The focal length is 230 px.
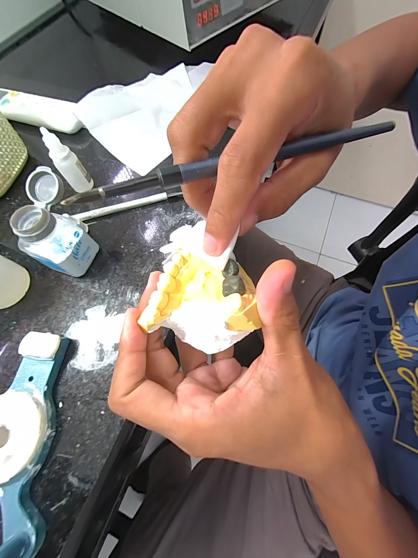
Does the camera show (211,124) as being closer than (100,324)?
Yes

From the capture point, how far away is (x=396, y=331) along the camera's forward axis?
0.753ft

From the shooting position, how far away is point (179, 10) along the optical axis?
0.328 meters

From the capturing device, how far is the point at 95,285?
23.1 centimetres

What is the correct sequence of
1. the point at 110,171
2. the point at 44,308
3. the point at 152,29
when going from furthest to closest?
the point at 152,29
the point at 110,171
the point at 44,308

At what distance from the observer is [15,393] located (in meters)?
0.186

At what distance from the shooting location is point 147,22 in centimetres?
38.5

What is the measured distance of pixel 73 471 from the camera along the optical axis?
0.575 feet

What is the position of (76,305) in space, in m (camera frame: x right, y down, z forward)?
(-0.128, 0.025, 0.225)

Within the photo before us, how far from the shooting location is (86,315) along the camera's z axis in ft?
0.722

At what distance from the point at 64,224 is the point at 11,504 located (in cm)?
21.2

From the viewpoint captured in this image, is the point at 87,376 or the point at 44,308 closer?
the point at 87,376

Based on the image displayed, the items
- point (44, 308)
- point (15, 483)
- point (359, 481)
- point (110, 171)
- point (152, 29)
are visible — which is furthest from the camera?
point (152, 29)

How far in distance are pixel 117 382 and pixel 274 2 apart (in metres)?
0.676

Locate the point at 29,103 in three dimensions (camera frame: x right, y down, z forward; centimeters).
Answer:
(-24.8, -24.3, 30.9)

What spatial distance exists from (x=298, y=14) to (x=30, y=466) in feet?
2.648

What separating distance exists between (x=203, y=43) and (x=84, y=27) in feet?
1.409

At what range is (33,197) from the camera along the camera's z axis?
191 millimetres

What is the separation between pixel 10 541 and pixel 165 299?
17.8 centimetres

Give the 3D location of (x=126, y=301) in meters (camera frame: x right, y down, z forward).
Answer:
(-0.080, 0.021, 0.223)

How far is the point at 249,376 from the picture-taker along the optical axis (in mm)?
118

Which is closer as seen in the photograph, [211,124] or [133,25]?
[211,124]

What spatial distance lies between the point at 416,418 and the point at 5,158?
51.7 cm
